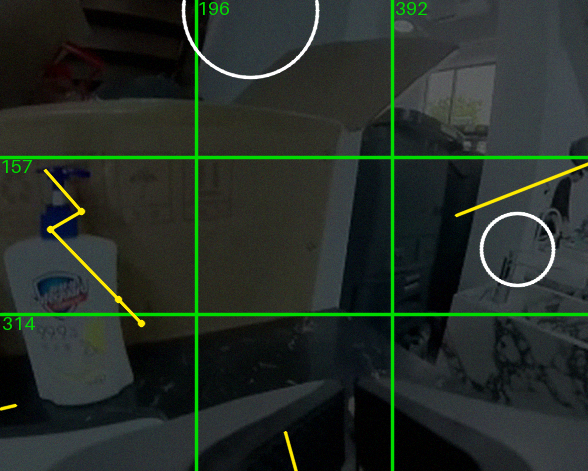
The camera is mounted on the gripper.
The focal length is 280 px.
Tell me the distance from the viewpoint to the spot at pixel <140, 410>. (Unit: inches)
8.7 in.
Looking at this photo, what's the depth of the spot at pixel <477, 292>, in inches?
28.7 in.
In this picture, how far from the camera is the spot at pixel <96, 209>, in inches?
9.7 in.
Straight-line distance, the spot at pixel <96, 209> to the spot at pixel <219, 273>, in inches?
5.8 in.
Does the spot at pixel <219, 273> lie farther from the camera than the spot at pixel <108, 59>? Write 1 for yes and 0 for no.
0
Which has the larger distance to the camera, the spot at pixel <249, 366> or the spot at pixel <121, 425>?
The spot at pixel <249, 366>.
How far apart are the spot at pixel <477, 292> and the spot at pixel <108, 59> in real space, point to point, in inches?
95.8 in.
